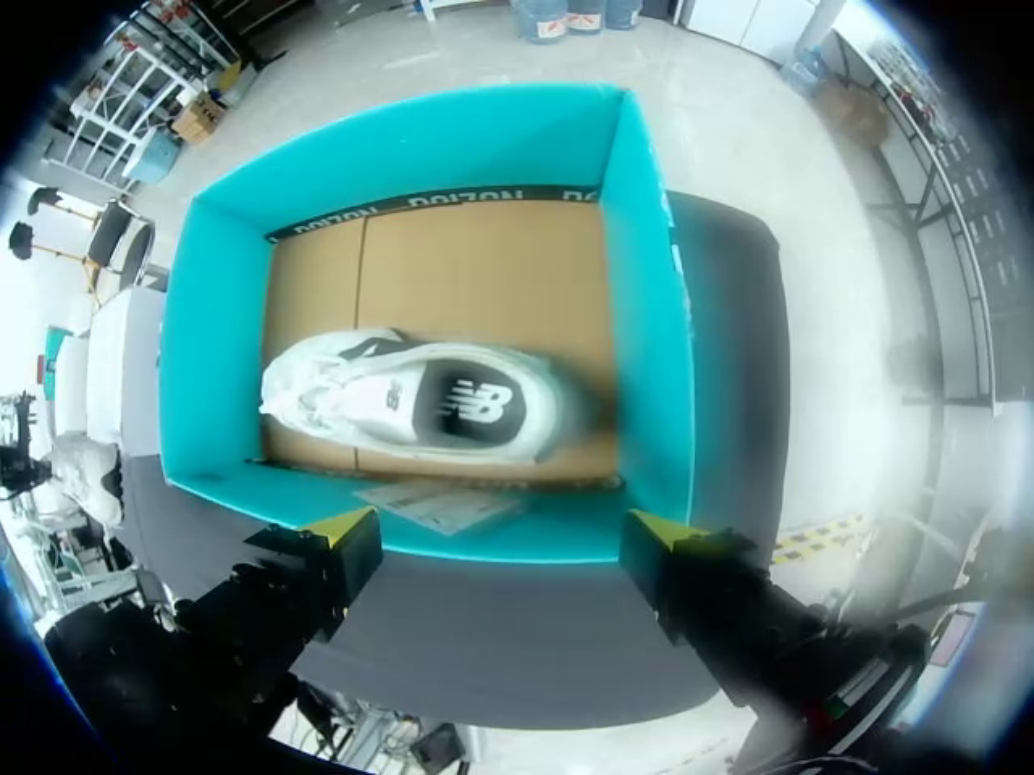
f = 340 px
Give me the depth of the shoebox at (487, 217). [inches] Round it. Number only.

12

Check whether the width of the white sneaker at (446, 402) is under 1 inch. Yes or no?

no

